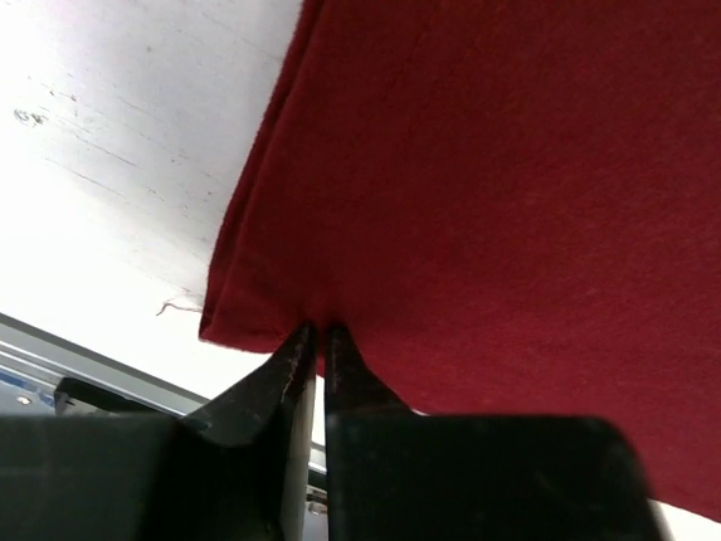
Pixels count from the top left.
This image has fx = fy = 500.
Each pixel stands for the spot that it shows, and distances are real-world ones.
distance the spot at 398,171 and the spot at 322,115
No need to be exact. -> That's roughly 2 centimetres.
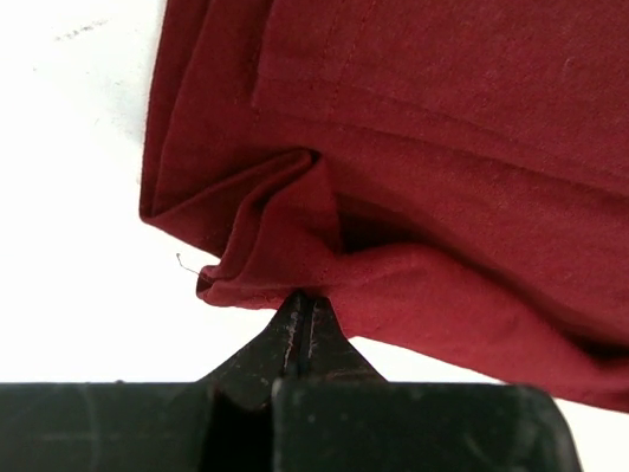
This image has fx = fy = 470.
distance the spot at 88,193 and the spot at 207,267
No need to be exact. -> That's roughly 5 centimetres.
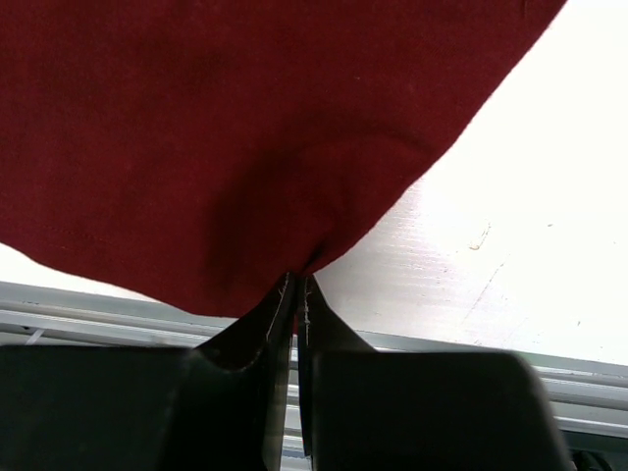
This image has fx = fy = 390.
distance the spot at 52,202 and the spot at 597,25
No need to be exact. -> That's roughly 19 centimetres.
